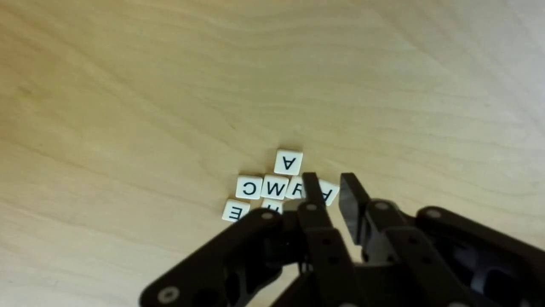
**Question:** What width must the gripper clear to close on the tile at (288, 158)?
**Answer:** About 19 millimetres.

